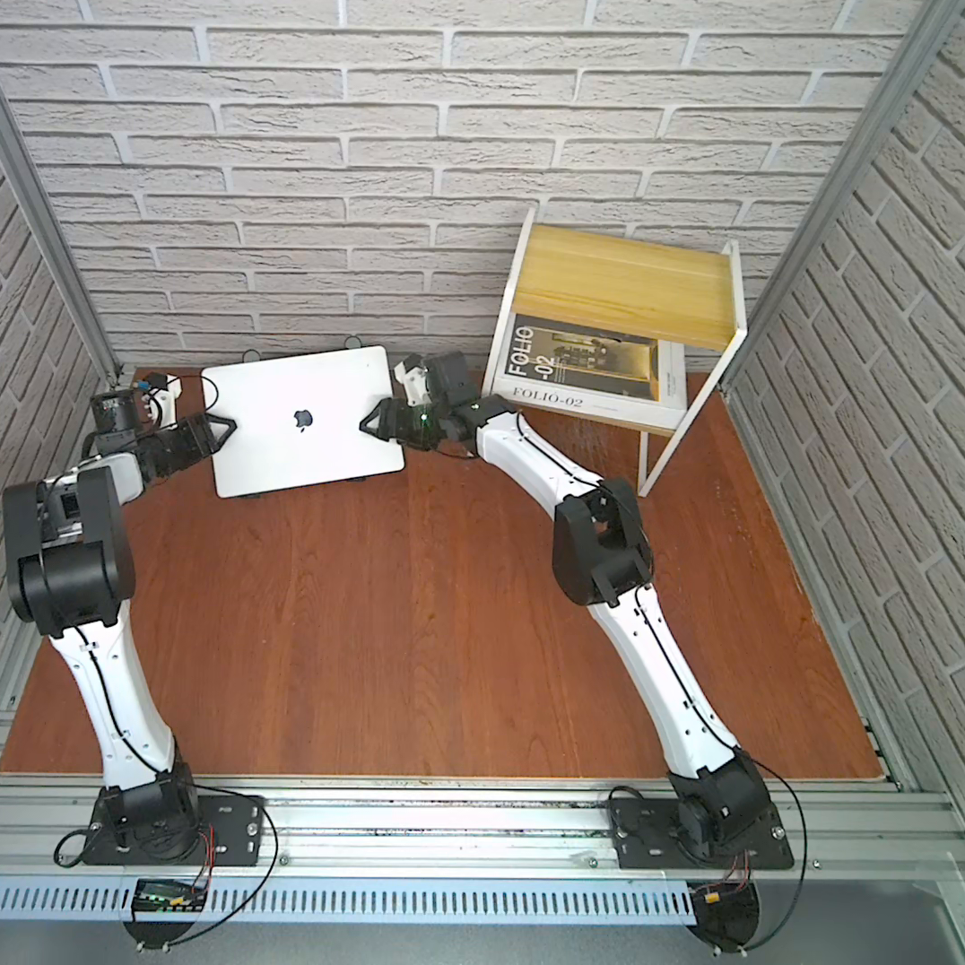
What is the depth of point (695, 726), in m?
0.677
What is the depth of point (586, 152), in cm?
93.7
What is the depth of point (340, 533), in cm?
101.4
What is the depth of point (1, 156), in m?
0.910
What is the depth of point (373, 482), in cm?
106.1
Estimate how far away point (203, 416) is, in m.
0.956
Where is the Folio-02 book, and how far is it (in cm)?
(546, 363), 96.6 cm
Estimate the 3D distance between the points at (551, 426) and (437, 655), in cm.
46.4
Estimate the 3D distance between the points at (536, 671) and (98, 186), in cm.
95.0
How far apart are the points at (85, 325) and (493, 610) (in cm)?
84.5
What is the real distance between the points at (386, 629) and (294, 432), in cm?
34.3
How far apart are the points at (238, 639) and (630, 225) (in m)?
0.867
